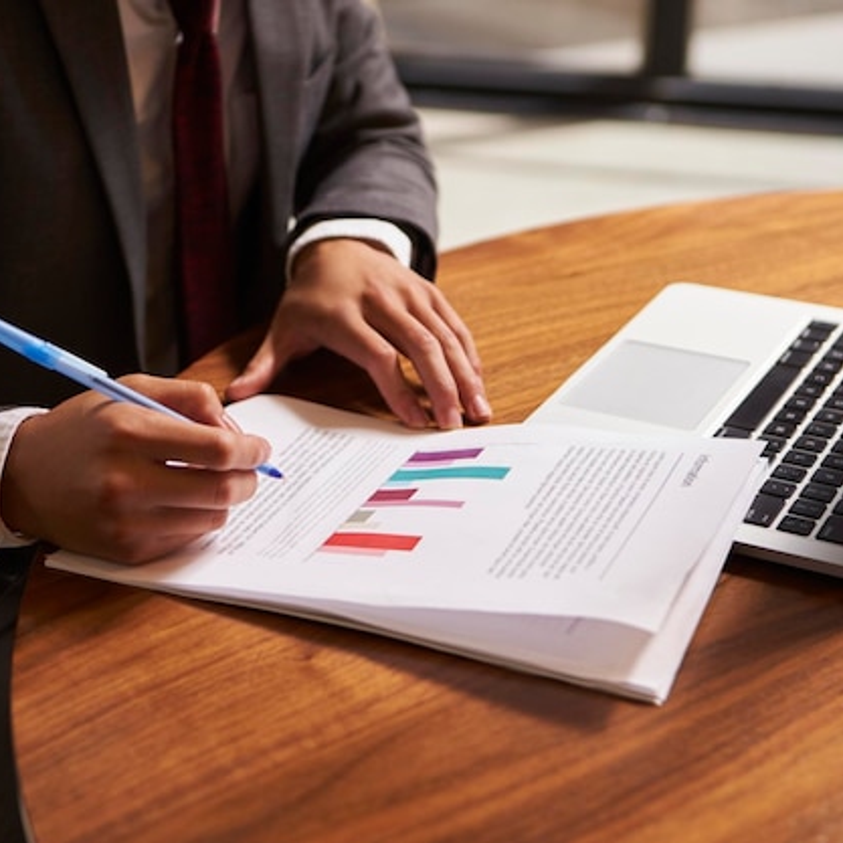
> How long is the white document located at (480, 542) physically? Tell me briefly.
That's around 10.7 in.
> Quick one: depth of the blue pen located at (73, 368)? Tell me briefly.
Somewhere near 36.8 in.
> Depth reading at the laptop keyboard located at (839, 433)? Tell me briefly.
Roughly 39.3 in.
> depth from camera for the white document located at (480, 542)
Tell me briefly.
Its depth is about 35.8 in.
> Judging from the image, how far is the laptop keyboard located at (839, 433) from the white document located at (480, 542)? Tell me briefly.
My estimate is 7.5 in.
